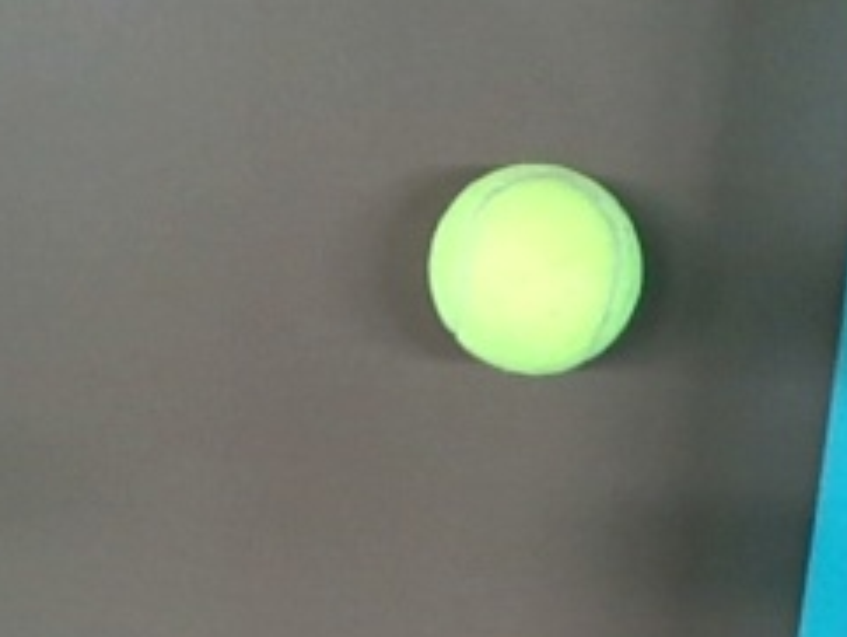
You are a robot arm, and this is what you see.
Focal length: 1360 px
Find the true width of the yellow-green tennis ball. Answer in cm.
6.6
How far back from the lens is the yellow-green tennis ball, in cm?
39.5
